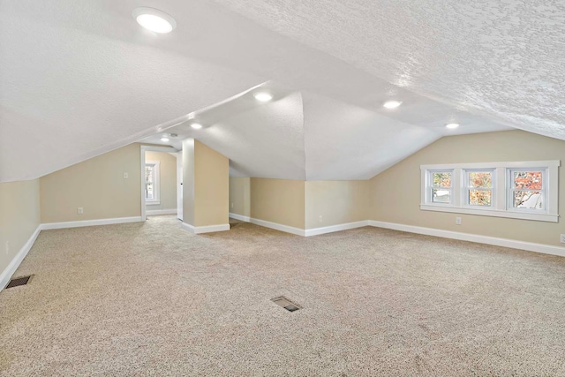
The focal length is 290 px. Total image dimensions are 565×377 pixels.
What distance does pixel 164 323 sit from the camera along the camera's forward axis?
7.63 feet

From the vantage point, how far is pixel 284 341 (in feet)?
6.87

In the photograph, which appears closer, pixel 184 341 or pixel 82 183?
pixel 184 341

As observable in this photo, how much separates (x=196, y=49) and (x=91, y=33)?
1.73ft

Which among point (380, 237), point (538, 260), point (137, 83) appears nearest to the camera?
point (137, 83)

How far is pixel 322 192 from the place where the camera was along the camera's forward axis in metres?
5.91

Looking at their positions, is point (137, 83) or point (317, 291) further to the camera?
point (317, 291)

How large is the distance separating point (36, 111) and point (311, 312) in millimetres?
2551

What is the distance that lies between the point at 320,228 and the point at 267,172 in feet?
5.37

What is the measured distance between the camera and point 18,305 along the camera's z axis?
2617mm

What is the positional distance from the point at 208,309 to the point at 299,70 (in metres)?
2.21

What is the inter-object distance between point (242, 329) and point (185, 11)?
213 centimetres

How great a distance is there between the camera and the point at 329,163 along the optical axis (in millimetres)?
5098

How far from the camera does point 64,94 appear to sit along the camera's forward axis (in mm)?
1849

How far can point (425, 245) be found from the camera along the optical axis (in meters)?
4.93

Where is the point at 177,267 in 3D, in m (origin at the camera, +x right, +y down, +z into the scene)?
(-1.36, 1.02, 3.70)

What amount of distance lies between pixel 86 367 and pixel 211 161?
454 centimetres

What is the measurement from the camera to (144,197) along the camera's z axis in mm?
7172

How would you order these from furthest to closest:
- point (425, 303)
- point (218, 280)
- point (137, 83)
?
1. point (218, 280)
2. point (425, 303)
3. point (137, 83)

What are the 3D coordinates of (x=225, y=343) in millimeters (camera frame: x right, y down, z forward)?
(-406, 1109, 2057)

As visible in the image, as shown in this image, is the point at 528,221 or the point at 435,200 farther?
the point at 435,200

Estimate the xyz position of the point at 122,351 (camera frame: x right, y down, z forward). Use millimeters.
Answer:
(-1086, 1107, 1953)

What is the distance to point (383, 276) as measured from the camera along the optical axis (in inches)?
135
